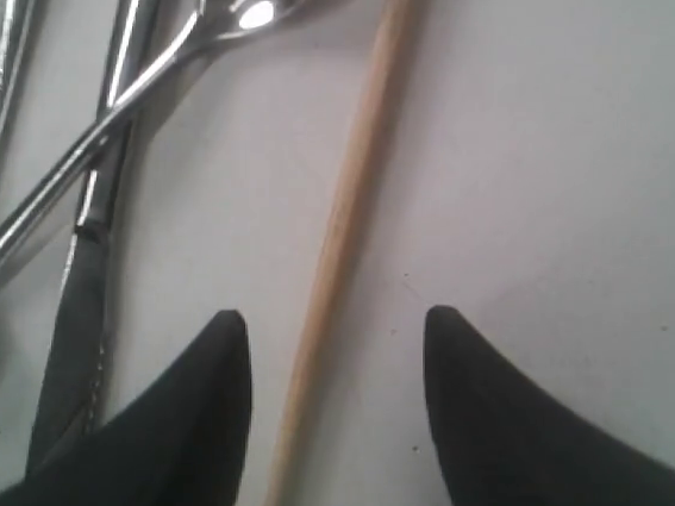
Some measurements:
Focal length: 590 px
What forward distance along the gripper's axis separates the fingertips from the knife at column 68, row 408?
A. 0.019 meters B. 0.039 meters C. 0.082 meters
B. 0.039 meters
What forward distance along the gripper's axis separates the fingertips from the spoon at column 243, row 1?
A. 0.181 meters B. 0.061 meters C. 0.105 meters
B. 0.061 meters
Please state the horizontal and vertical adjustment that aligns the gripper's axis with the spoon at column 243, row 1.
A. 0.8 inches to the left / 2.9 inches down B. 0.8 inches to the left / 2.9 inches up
B. 0.8 inches to the left / 2.9 inches up
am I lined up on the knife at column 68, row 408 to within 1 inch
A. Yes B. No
B. No
